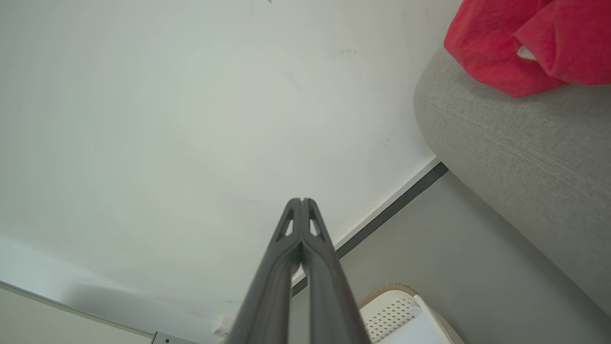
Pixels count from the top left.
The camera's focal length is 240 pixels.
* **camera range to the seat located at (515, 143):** 0.208 m
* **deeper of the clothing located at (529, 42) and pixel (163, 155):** pixel (163, 155)
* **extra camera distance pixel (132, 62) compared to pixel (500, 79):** 0.253 m
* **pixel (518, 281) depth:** 0.399 m
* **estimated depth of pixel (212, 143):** 0.563 m
